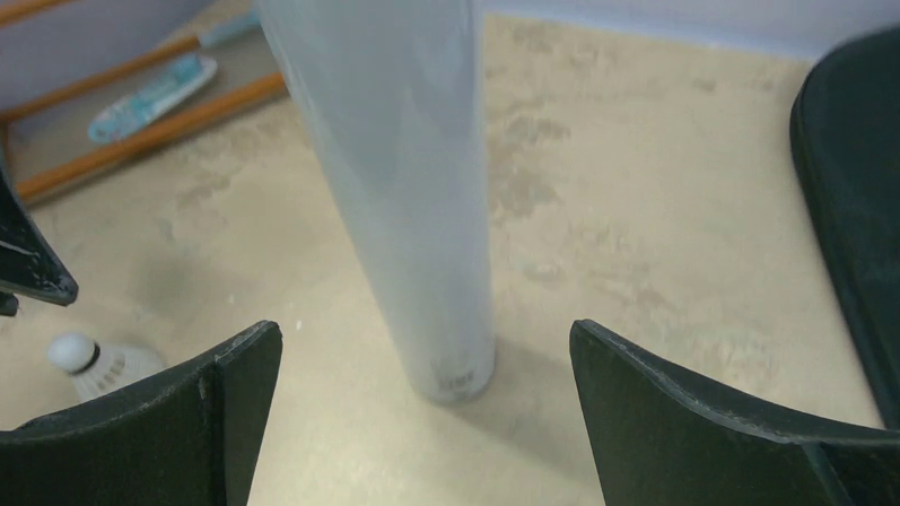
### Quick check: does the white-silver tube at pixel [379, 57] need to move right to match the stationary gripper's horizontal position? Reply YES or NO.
YES

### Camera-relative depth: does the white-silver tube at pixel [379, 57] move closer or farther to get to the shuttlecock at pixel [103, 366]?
farther

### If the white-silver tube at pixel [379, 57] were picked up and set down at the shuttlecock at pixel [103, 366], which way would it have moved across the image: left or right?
left

